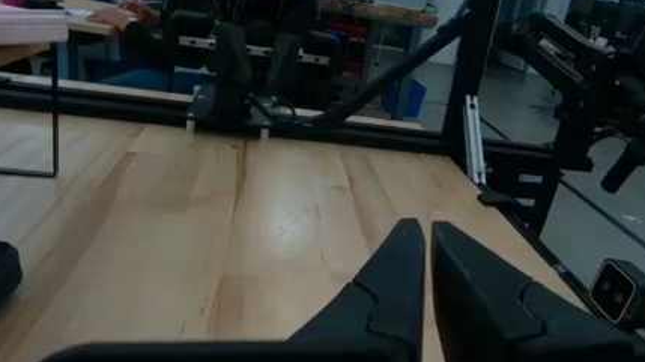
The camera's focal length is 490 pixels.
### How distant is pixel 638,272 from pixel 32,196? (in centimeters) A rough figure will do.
Approximately 58 cm

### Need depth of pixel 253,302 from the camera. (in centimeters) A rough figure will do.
Approximately 40 cm

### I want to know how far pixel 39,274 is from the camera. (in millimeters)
Approximately 400 mm

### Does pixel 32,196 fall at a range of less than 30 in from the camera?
Yes

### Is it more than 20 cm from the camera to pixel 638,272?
Yes

